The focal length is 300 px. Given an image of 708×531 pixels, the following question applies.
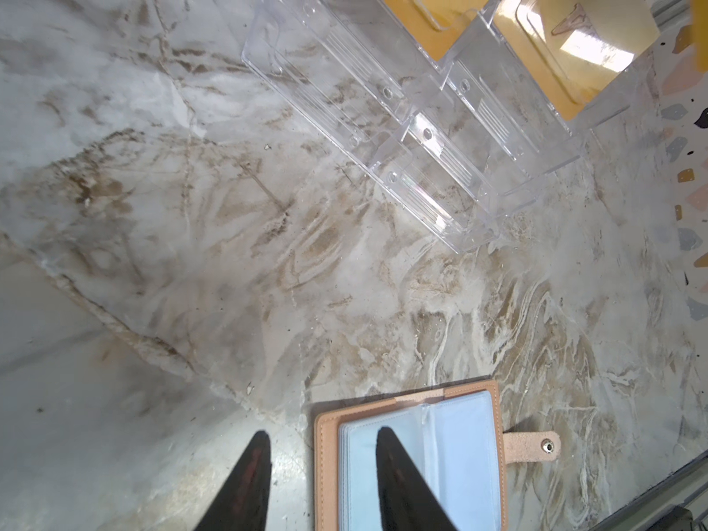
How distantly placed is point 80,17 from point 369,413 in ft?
0.782

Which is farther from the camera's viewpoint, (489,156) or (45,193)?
(489,156)

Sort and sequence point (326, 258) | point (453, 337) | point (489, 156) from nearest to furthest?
point (326, 258) → point (453, 337) → point (489, 156)

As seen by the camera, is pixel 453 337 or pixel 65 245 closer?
pixel 65 245

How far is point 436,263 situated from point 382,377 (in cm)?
9.0

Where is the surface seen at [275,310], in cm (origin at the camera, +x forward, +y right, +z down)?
(16.1, -4.4, 2.4)

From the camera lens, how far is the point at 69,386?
109 millimetres

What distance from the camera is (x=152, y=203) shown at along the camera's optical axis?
0.135 metres

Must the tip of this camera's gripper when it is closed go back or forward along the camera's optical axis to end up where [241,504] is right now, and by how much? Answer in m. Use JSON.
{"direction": "back", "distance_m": 0.029}

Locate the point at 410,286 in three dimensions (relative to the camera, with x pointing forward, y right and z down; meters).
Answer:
(0.216, 0.038, 0.015)

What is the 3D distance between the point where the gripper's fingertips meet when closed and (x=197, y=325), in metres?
0.086

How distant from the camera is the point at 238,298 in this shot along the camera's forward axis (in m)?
0.151

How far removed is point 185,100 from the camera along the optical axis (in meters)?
0.150

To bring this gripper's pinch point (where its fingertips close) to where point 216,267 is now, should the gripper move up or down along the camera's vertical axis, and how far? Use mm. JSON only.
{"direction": "up", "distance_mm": 54}

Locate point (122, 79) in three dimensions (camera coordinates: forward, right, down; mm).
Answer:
(136, -111, -83)

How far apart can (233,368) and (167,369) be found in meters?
0.030

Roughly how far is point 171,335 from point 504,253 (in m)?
0.268

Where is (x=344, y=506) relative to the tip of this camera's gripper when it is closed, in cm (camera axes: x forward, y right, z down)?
(6.3, 0.5, 6.5)

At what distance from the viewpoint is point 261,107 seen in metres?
0.173

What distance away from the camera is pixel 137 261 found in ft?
0.421

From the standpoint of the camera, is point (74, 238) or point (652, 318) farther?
point (652, 318)

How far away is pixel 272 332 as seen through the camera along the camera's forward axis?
15.8cm

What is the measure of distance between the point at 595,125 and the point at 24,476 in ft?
1.938

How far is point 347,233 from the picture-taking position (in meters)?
0.193

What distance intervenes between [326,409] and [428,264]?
0.121 m

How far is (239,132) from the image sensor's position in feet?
0.537

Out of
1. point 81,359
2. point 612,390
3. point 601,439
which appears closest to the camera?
point 81,359
